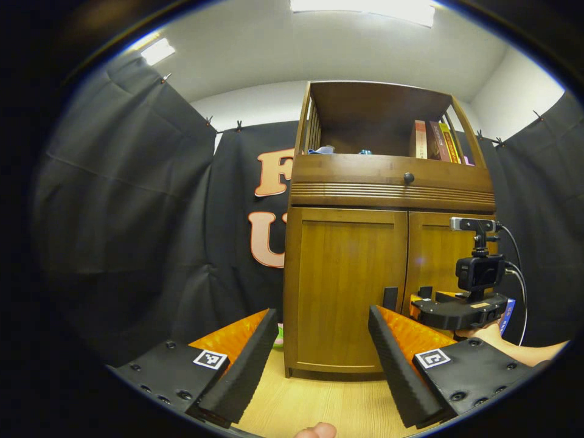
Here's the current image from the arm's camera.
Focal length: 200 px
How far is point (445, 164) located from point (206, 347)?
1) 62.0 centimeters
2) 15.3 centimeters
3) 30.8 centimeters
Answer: 1
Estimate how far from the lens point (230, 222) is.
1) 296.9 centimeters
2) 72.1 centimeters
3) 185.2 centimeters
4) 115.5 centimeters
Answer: 4
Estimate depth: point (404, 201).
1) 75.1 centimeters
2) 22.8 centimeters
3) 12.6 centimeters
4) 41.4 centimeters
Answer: 4
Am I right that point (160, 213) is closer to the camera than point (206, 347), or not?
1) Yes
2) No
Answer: 2
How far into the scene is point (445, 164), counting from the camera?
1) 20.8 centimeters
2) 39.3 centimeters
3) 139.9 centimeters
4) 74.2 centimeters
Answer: 2
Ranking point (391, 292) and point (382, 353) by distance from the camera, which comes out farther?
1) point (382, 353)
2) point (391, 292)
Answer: 2
